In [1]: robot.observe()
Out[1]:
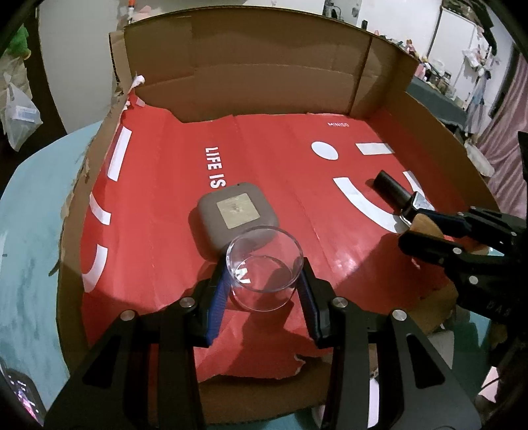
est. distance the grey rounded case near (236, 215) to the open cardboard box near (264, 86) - 16.8 cm
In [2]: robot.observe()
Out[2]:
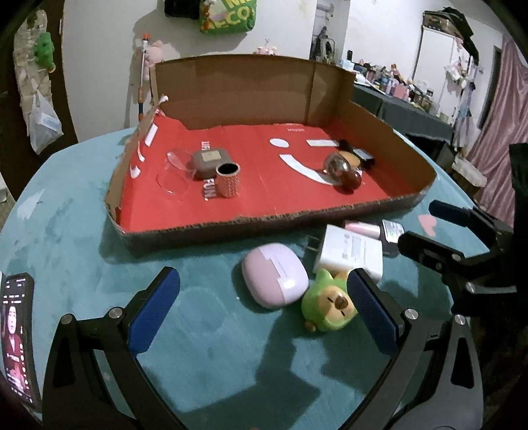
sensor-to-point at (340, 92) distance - 34.7 cm
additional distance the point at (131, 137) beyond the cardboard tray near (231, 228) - 2.4 cm
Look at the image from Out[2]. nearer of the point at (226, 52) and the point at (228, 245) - the point at (228, 245)
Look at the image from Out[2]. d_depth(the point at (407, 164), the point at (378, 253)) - 8.0 cm
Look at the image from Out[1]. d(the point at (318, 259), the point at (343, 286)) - 2.7 cm
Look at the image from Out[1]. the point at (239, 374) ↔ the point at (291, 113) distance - 27.6 cm
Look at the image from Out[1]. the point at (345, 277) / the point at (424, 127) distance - 23.9 cm
